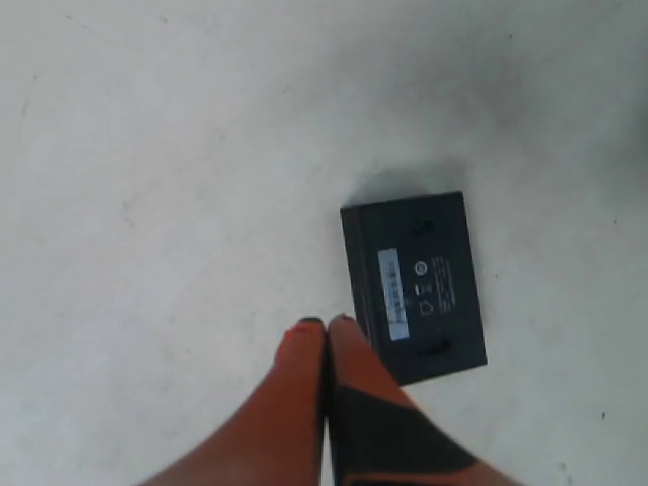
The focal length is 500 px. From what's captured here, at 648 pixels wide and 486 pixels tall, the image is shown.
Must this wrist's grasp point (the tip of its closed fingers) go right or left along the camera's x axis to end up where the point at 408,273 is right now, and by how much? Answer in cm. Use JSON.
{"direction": "right", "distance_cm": 3.6}

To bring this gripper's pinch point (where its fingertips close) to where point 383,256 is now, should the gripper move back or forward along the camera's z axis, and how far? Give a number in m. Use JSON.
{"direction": "forward", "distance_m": 0.094}

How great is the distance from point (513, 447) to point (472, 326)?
79 millimetres

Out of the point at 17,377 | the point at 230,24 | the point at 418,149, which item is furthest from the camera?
the point at 418,149

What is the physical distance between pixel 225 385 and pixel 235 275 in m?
0.047

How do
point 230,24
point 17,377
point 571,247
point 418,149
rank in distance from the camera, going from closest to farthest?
point 17,377 < point 230,24 < point 418,149 < point 571,247

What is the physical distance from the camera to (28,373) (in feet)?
0.637

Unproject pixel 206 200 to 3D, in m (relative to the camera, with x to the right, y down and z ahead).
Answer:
(-0.050, -0.008, 0.216)

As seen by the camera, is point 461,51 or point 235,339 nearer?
point 235,339

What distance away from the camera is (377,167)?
24.0 centimetres

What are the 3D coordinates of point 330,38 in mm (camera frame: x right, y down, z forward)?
(4, -85, 236)

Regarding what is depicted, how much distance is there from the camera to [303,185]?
22.9 centimetres

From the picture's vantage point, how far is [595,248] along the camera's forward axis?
10.88 inches

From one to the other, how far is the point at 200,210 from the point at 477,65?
158 mm

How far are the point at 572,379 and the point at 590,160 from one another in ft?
0.390

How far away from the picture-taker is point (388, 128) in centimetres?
24.3

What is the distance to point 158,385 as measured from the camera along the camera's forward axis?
20.7cm

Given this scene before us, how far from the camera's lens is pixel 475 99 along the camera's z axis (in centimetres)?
25.7

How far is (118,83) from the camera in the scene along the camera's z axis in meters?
0.208

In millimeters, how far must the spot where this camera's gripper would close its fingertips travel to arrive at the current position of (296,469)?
59

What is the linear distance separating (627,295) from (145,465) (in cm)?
26.1

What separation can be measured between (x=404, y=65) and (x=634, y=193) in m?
0.155

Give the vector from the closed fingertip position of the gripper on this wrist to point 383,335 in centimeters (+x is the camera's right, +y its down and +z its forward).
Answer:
(2.4, 1.8, 9.4)

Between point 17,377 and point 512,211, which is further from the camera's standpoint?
point 512,211

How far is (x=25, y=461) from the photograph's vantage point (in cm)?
19.2

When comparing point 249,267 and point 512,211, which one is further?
point 512,211

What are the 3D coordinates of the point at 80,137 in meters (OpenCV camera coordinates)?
(-0.098, -0.034, 0.203)
